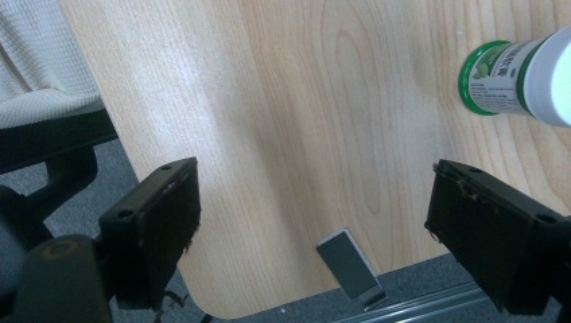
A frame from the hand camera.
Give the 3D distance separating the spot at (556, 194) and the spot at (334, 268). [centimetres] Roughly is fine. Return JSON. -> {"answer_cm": 15}
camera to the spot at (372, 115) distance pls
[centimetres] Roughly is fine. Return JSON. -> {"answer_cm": 16}
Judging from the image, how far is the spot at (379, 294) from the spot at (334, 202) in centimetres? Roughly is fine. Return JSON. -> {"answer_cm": 8}
